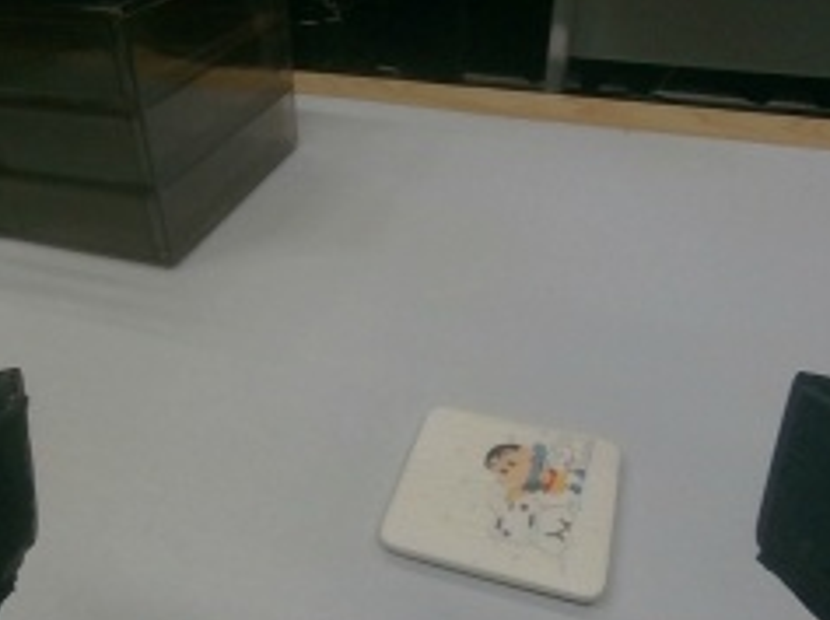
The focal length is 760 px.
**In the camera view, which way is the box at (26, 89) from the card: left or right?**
left

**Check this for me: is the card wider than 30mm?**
yes

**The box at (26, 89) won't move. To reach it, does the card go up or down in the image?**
up

